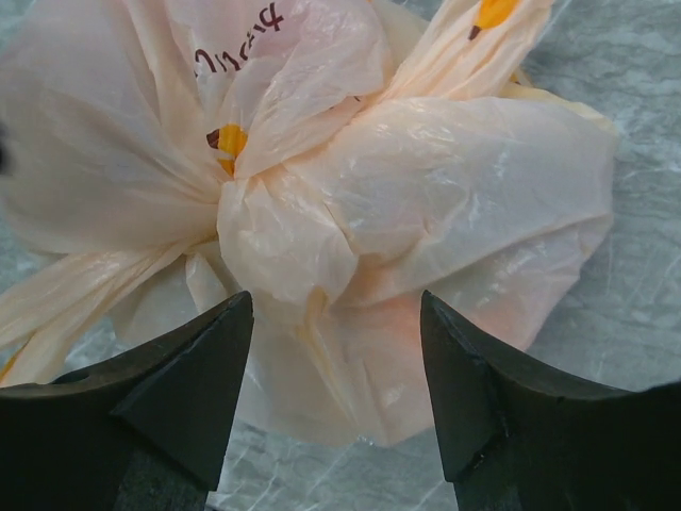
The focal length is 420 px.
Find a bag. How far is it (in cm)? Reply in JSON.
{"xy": [468, 181], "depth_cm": 14.2}
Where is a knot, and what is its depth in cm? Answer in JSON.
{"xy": [275, 228], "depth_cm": 13.9}
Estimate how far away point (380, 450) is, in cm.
24.5
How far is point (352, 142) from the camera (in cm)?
14.0
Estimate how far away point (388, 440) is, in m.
0.167
